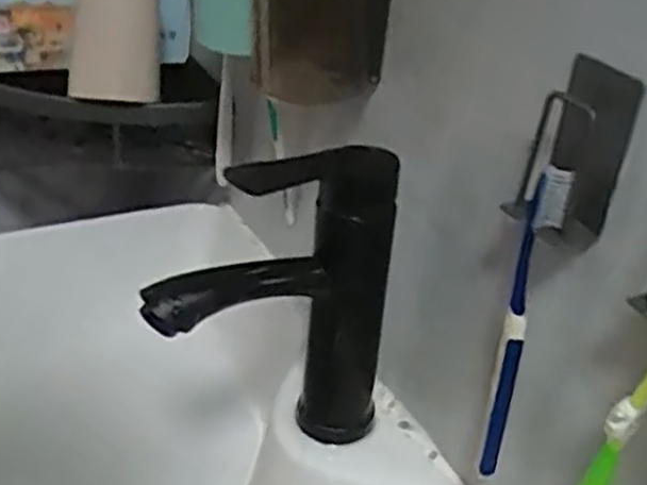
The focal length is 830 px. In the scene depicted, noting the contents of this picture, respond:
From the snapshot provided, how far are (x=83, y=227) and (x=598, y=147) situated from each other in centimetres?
48.9

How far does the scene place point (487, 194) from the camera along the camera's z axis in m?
0.424

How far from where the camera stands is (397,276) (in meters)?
0.530

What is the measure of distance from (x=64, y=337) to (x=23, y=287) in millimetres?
53

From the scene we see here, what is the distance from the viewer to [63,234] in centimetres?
71.4

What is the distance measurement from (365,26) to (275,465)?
27.7cm

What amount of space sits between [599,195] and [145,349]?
0.440 metres

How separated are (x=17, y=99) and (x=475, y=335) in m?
0.426

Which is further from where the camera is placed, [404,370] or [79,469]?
[79,469]

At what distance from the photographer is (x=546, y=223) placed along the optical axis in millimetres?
360

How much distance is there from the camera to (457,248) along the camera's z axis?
47.4 centimetres

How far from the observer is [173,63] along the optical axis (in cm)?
76.0

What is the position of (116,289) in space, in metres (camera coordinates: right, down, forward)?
(-0.174, 0.040, 0.710)

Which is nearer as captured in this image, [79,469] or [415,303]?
[415,303]

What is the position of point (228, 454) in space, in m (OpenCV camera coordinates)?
(-0.075, 0.167, 0.659)

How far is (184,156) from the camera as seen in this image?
0.758 m

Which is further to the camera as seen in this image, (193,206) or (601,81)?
(193,206)

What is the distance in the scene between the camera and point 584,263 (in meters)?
0.396

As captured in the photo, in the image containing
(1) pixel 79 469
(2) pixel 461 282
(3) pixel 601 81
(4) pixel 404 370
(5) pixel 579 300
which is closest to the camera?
(3) pixel 601 81

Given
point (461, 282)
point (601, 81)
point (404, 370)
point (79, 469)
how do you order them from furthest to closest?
point (79, 469) → point (404, 370) → point (461, 282) → point (601, 81)

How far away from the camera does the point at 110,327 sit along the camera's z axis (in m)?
0.699

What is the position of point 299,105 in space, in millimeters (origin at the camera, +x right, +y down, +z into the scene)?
(-16, -91, 552)

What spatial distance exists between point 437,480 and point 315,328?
121 millimetres
